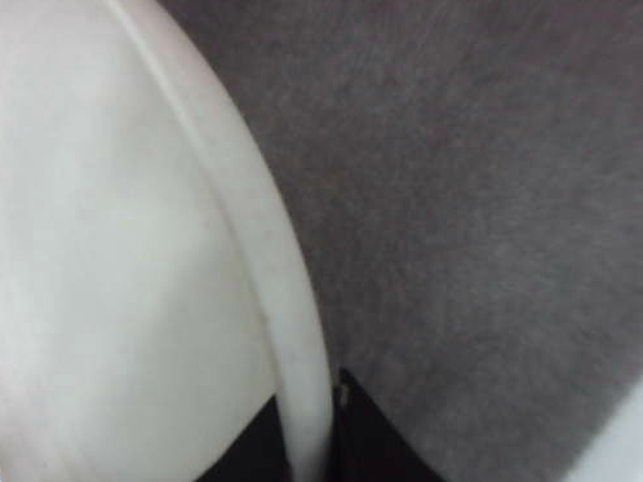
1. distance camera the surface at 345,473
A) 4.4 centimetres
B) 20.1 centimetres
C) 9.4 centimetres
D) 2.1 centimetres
C)
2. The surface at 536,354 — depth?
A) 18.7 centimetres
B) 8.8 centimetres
A)
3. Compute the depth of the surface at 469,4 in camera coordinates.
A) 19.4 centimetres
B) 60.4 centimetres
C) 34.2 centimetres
A)
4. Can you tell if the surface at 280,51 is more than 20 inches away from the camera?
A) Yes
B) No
B)
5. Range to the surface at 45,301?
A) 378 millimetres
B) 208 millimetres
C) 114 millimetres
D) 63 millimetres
B)
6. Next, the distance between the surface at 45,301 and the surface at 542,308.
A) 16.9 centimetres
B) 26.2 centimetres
A)
